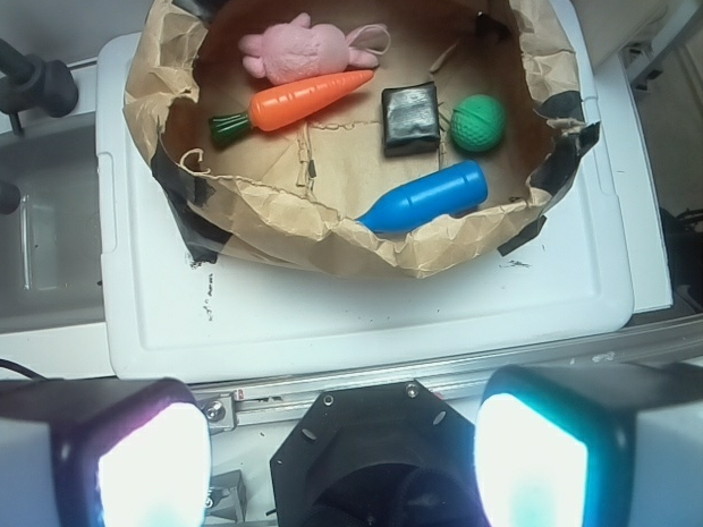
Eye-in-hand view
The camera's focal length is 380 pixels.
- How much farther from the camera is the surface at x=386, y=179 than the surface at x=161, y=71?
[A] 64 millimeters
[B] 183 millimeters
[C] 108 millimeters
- C
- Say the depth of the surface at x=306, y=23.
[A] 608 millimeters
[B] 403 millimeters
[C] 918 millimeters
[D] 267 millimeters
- D
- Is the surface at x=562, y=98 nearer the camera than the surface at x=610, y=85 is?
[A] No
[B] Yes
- B
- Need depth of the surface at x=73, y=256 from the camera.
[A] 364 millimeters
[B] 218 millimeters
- A
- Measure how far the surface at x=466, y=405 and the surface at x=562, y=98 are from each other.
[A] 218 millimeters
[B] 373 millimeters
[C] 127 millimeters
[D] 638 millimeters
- A
